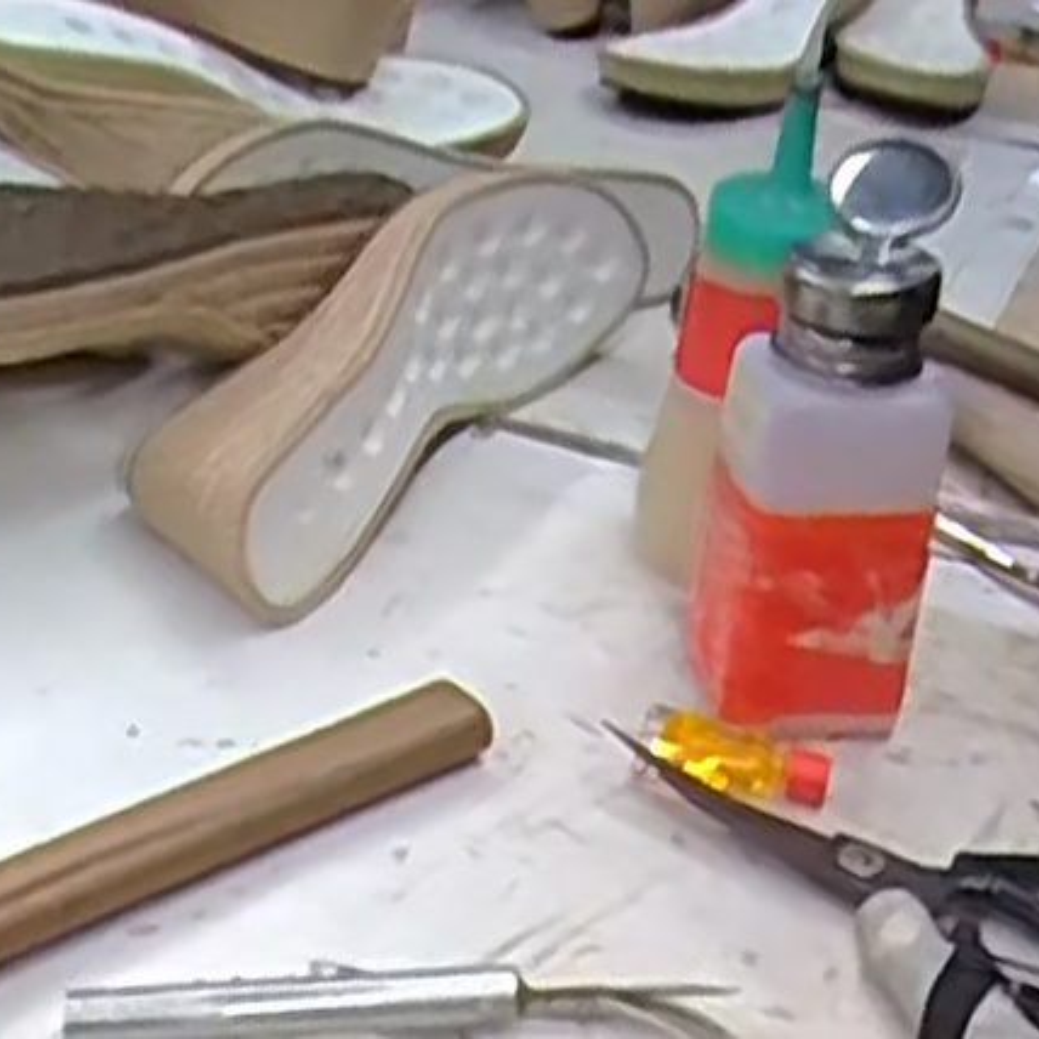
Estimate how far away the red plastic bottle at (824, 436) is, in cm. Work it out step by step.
Edges: (882, 137), (784, 736)
True size ≈ 16.8 cm
Apparent size = sqrt((882 - 784)^2 + (736 - 137)^2) = 607 px
Focal length ≈ 1790 px
Depth = focal length * true size / apparent size = 1790 * 16.8 / 607 = 49.5 cm
